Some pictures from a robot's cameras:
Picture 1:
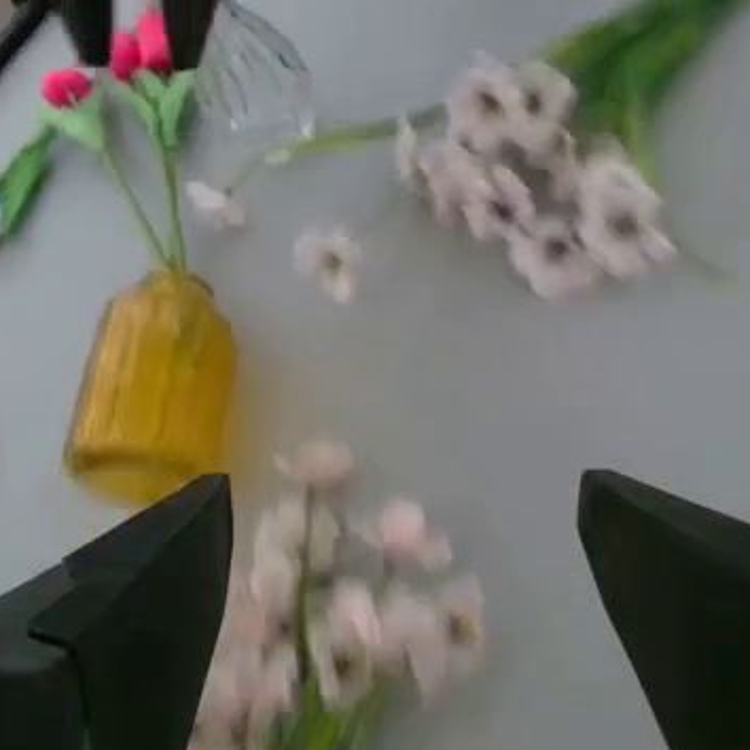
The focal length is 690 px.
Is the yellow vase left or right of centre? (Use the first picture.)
left
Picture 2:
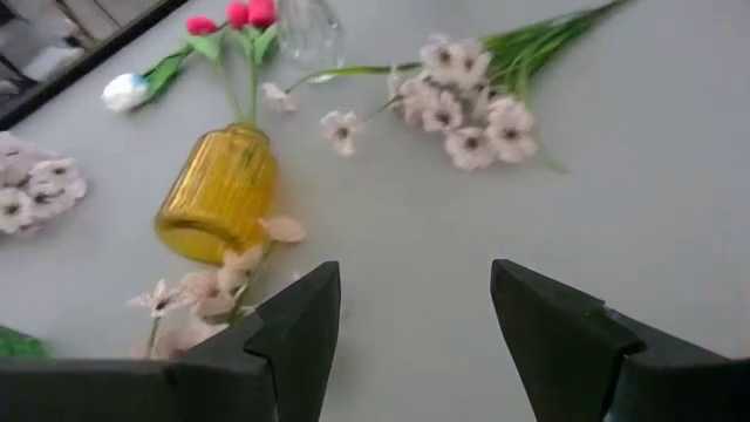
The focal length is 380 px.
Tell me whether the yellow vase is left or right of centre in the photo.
left
